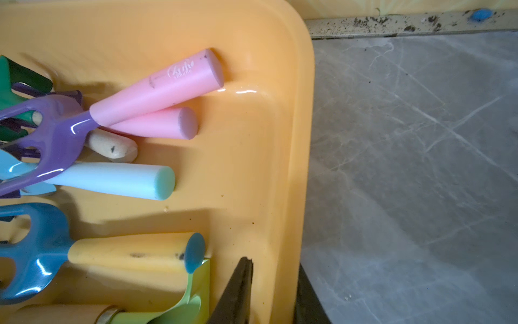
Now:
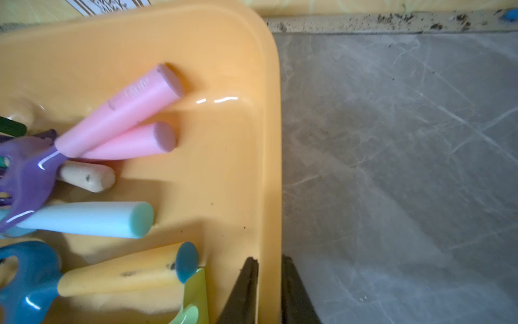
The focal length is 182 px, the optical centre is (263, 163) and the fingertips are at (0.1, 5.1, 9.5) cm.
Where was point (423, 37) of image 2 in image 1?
[396, 40]
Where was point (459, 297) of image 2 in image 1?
[437, 290]
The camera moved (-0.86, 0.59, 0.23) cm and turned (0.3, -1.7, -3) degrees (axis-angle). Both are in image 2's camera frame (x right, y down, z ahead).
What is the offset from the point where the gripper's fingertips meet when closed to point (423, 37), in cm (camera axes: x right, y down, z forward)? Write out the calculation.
In image 1: (396, 40)
Lens distortion: small
With the camera's turn undone = (396, 40) rotated by (-0.3, 1.7, 3) degrees = (410, 46)
Parallax in x = 410 - 423 = -13 px
Pixels from centre = 410 - 263 = 147 px
Depth = (focal length * move right - pixels from centre * move ahead) / parallax = (182 * (-0.86) - 147 * 0.23) / (-13) = (-156.52 - 33.81) / (-13) = -190.33 / (-13) = 14.6 cm
Right of the camera: about 12.8 cm
Down from the camera: about -9.4 cm
From the fingertips = (right, down, depth) - fingertips = (12.8, -9.4, 14.6) - (0.1, 5.1, 9.5) = (12.7, -14.5, 5.1) cm
If I closed now, would that point be between the fingertips? no
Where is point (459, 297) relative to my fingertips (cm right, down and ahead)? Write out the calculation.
In image 1: (437, 290)
Lens distortion: small
With the camera's turn undone = (437, 290) rotated by (-0.3, 1.7, 3) degrees = (441, 305)
Parallax in x = 441 - 459 = -18 px
Pixels from centre = 441 - 263 = 178 px
Depth = (focal length * move right - pixels from centre * move ahead) / parallax = (182 * (-0.86) - 178 * 0.23) / (-18) = (-156.52 - 40.94) / (-18) = -197.46 / (-18) = 11.0 cm
Right of the camera: about 11.9 cm
Down from the camera: about 7.6 cm
From the fingertips = (right, down, depth) - fingertips = (11.9, 7.6, 11.0) - (0.1, 5.1, 9.5) = (11.8, 2.5, 1.5) cm
If I closed now, would that point be between the fingertips? no
